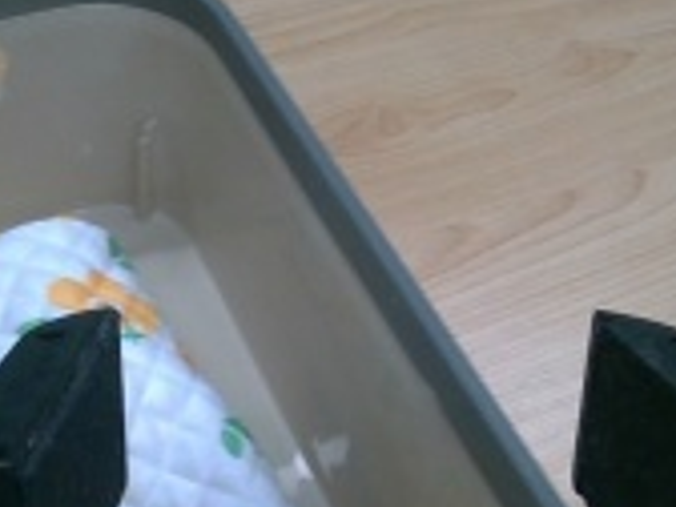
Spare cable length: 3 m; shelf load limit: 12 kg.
please estimate depth for the spot at column 86, row 130
Reply in plain English.
The spot at column 86, row 130 sits about 0.268 m away.
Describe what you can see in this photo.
A grey-beige plastic bin with a darker grey rim fills the left side and runs diagonally across the view. Inside it is a white quilted fabric item with orange flowers and green leaves. Two dark gripper fingers show at the lower left and right edges, and a light wood-grain surface is visible outside the bin.
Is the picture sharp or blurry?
The picture is rather blurry and low in detail, though it is bright enough to see the main things.
Is the spot at column 649, row 263 at less than 0.7 m from the camera? Yes or no?
Yes.
Estimate depth: the spot at column 331, row 472. Reply in plain English.
The camera is 0.231 m from the spot at column 331, row 472.
Find which of the spot at column 86, row 344 and the grey bin at column 364, row 275 lies farther from the camera. Reply in plain English.
The grey bin at column 364, row 275 is the more distant one.
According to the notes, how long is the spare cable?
The spare cable is 3 m long.
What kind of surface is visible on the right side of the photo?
A light wood-grain surface
